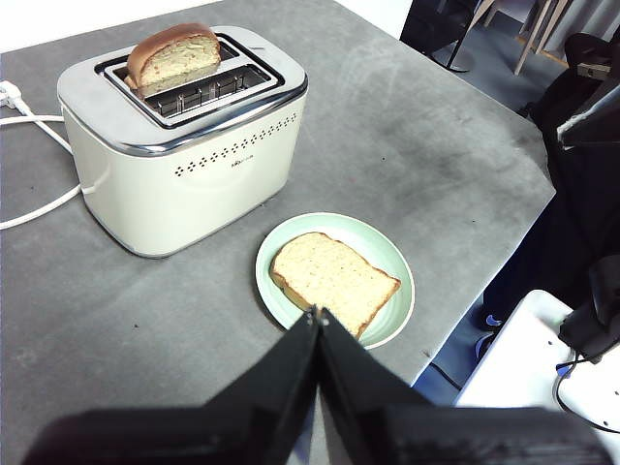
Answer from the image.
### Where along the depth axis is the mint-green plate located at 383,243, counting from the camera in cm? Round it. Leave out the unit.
60

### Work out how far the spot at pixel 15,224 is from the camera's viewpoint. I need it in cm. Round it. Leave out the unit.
51

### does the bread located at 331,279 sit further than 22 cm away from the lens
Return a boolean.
true

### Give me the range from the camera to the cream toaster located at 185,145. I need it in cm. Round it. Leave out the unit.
41

